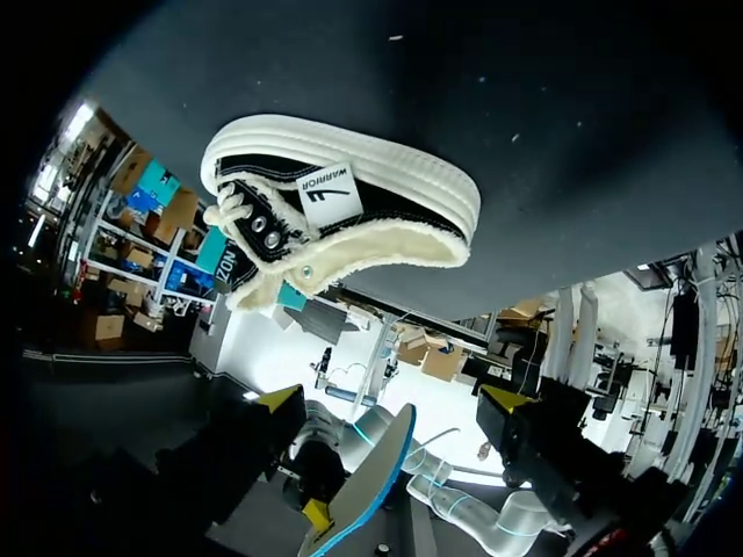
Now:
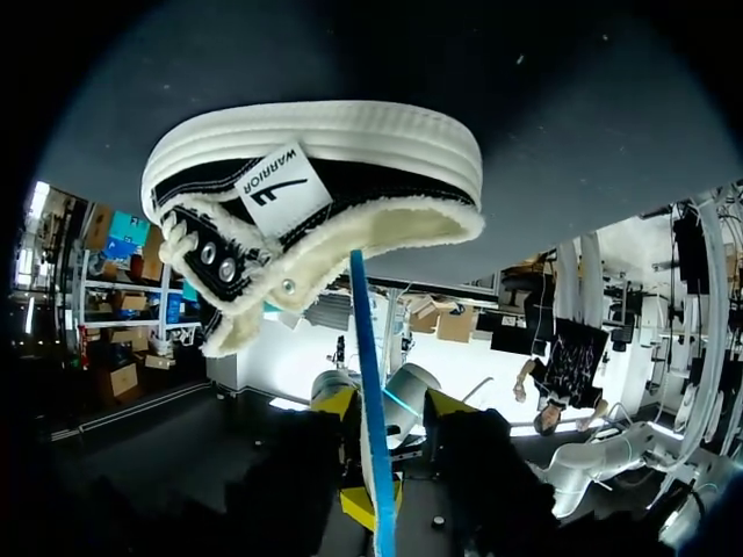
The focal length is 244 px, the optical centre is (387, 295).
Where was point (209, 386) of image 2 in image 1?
[188, 362]
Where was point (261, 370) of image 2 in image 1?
[243, 361]
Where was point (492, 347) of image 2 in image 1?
[473, 393]
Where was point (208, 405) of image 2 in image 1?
[182, 379]
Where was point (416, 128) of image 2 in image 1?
[434, 174]
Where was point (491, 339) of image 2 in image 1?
[474, 385]
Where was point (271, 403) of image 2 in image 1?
[244, 395]
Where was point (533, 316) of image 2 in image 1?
[519, 370]
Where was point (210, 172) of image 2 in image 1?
[275, 163]
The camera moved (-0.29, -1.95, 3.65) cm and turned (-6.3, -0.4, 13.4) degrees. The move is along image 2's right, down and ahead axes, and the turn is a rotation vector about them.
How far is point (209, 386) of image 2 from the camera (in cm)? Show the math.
Same point in image 1: (188, 362)
Lens distortion: too large to triangulate
Depth: about 324.1 cm
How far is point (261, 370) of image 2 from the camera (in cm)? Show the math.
Same point in image 1: (243, 361)
Lens distortion: too large to triangulate
Depth: about 337.5 cm
